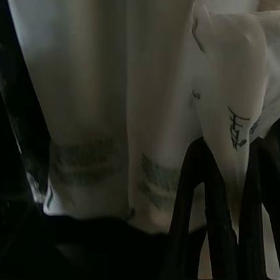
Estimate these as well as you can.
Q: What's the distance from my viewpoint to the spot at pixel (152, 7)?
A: About 11 cm
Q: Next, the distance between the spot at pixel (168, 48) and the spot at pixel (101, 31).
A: About 2 cm
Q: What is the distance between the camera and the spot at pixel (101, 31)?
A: About 13 cm
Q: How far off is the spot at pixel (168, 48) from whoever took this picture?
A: About 12 cm
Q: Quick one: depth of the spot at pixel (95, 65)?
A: About 13 cm
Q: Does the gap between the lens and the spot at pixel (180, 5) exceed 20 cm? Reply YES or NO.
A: NO
